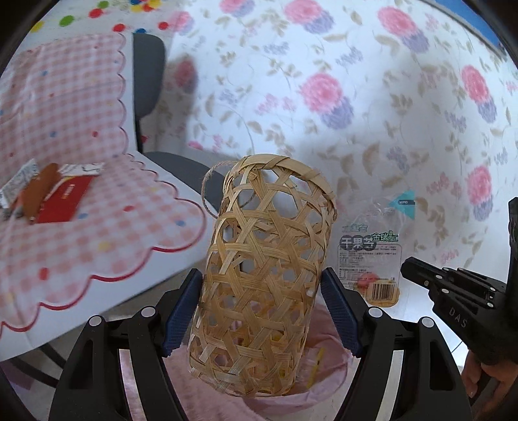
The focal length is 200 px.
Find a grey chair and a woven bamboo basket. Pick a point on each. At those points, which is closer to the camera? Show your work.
Grey chair: at (152, 80), depth ≈ 35.7 cm
Woven bamboo basket: at (262, 275), depth ≈ 10.3 cm
Depths: 10.3 < 35.7
Answer: woven bamboo basket
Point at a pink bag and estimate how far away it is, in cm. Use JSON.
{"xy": [330, 372], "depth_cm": 29.2}
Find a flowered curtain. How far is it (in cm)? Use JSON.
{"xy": [356, 96], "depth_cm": 36.6}
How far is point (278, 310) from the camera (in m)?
0.097
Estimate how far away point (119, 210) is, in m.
0.219
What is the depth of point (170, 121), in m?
0.653
